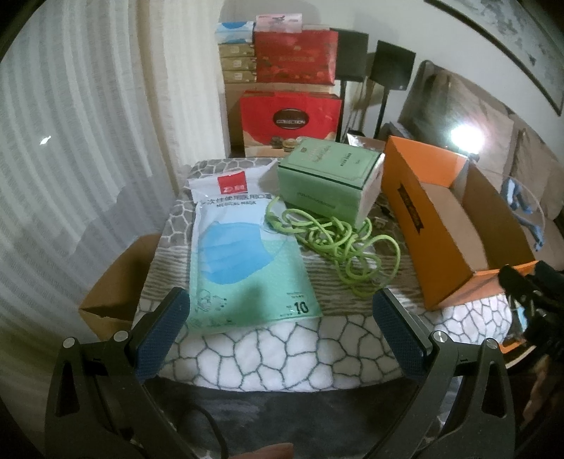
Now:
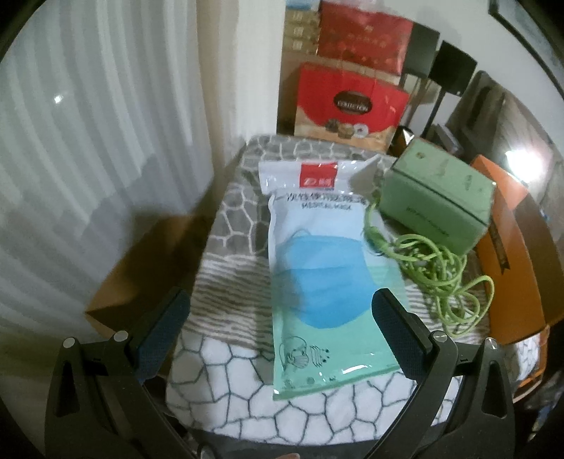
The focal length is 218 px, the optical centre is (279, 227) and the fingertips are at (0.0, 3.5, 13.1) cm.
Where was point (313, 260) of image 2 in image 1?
[219, 240]
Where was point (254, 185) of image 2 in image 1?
[191, 199]
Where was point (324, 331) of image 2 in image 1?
[224, 286]
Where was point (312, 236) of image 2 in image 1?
[220, 225]
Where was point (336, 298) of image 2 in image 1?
[234, 262]
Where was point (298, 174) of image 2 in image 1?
[218, 185]
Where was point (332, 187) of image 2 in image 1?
[246, 190]
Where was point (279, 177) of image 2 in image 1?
[205, 190]
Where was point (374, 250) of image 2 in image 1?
[272, 229]
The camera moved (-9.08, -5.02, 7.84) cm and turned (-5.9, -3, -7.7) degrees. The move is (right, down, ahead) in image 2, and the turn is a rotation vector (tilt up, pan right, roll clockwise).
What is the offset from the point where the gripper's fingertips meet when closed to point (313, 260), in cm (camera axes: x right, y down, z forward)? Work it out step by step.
Same point in image 1: (219, 240)
Lens distortion: small
With the camera's turn undone = (219, 240) rotated by (5.9, 3, 7.7) degrees = (231, 210)
Shift in x = 231 − 313 = -82 px
Pixels from centre = 231 − 279 = -48 px
Depth = (focal length × move right − pixels from centre × move ahead) ÷ shift = (218 × (-9.08) − (-48) × 7.84) ÷ (-82) = (-1979.44 − (-376.32)) ÷ (-82) = -1603.12 ÷ (-82) = 19.6 cm
Right of the camera = (x − centre x) × depth ÷ focal length = (313 − 279) × 19.6 ÷ 218 = 3.1 cm
Down from the camera = (y − centre y) × depth ÷ focal length = (260 − 227) × 19.6 ÷ 218 = 3.0 cm
Offset = (right, down, depth) − fingertips = (3.1, 3.0, 19.6) − (0.0, 3.5, 13.1) = (3.1, -0.5, 6.5) cm
If I closed now, would that point be between the fingertips? no
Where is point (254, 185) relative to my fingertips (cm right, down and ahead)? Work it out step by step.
Same point in image 1: (191, 199)
Lens distortion: too large to triangulate
Estimated depth ≈ 27.3 cm
Right of the camera = (x − centre x) × depth ÷ focal length = (254 − 279) × 27.3 ÷ 218 = -3.1 cm
Down from the camera = (y − centre y) × depth ÷ focal length = (185 − 227) × 27.3 ÷ 218 = -5.3 cm
Offset = (right, down, depth) − fingertips = (-3.1, -5.3, 27.3) − (0.0, 3.5, 13.1) = (-3.1, -8.8, 14.2) cm
If I closed now, would that point be between the fingertips? no
